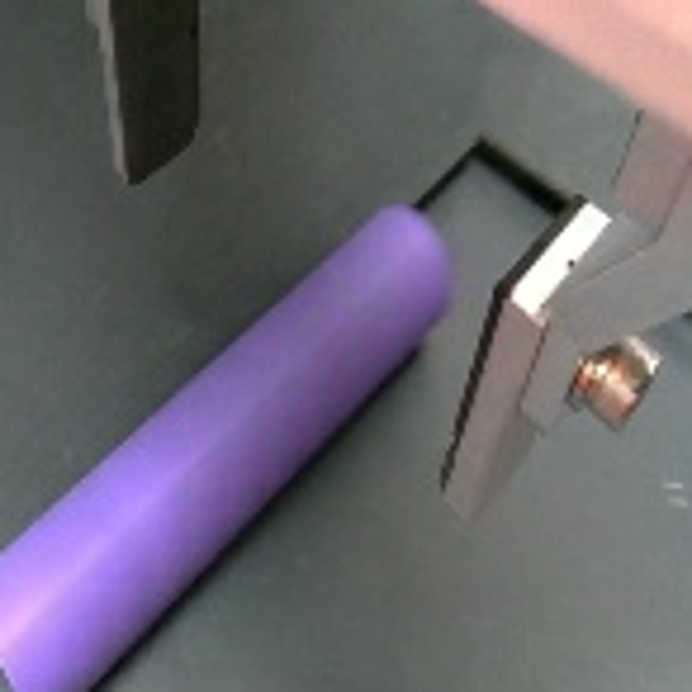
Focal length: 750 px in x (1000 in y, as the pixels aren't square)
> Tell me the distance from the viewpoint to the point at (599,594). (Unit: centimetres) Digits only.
20.8
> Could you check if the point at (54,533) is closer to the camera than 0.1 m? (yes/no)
No.
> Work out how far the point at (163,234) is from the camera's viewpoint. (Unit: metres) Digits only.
0.208
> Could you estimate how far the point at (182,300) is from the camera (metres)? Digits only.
0.211
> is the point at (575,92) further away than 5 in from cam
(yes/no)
Yes.
